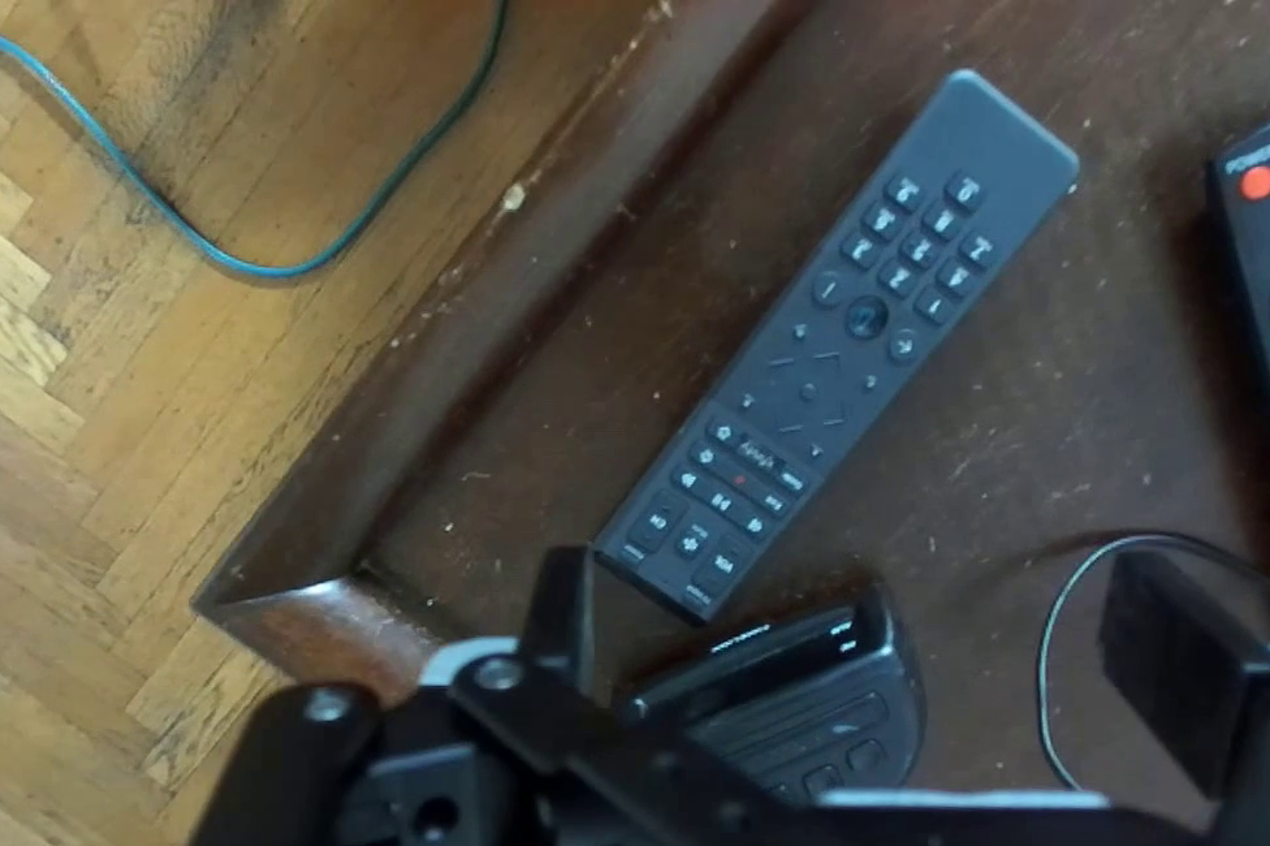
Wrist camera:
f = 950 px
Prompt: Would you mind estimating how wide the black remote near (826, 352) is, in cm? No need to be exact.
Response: 5 cm

